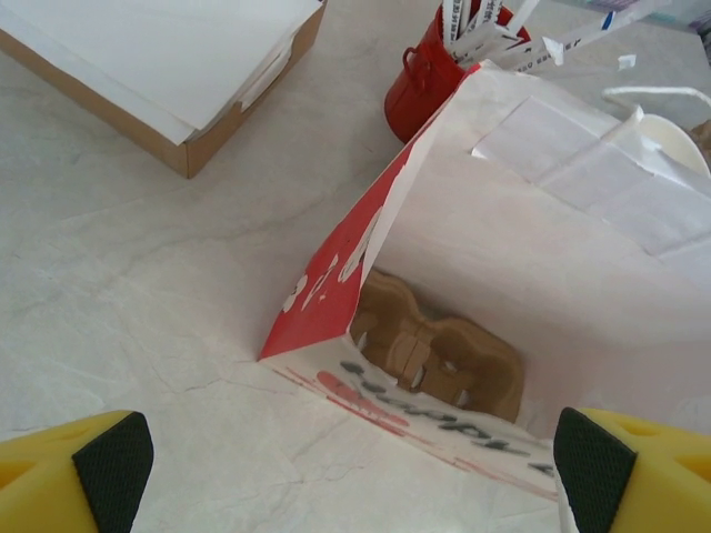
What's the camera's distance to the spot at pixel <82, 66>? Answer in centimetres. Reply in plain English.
Around 30.7 cm.

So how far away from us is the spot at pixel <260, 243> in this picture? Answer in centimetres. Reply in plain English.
It's 38.0 cm away.

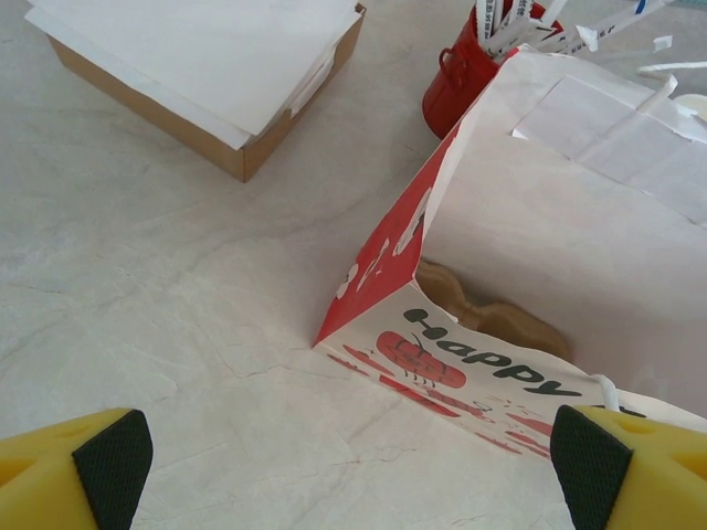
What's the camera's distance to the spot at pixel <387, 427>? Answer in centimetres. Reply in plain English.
Around 37.0 cm.

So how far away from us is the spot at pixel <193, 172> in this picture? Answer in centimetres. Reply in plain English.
It's 39.8 cm away.

